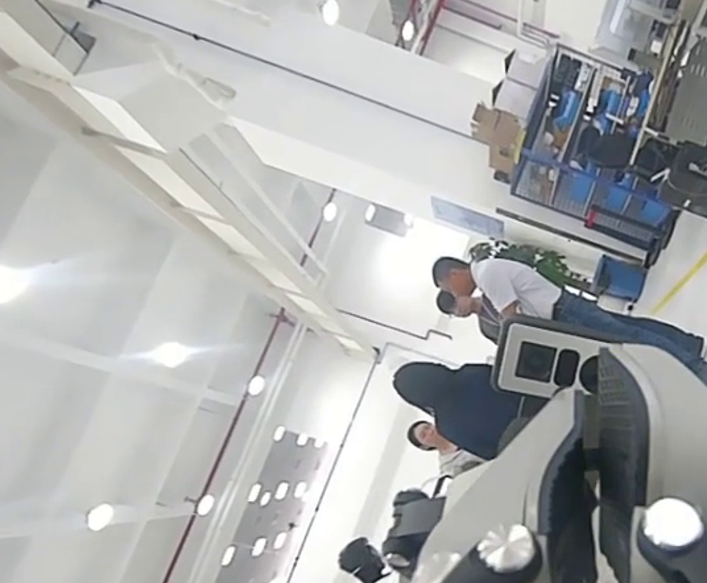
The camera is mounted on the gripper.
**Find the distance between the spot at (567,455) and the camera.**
It's about 0.097 metres away.

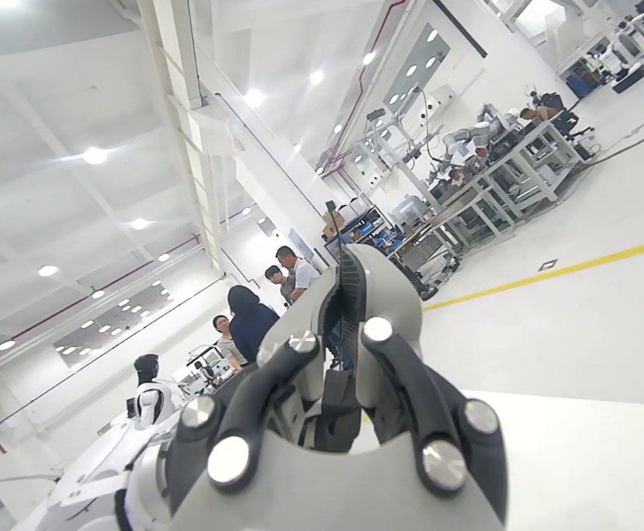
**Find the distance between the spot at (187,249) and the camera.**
It's about 6.197 metres away.

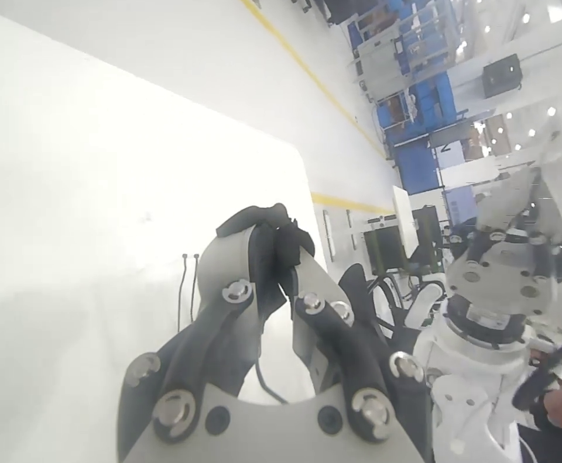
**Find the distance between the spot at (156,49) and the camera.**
It's about 1.238 metres away.

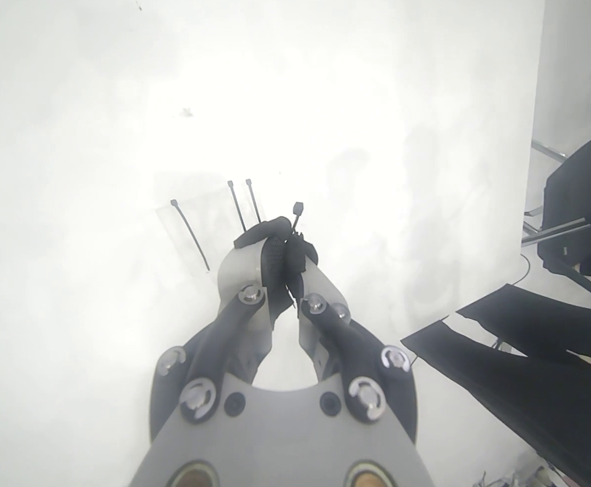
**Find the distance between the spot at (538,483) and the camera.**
It's about 2.748 metres away.

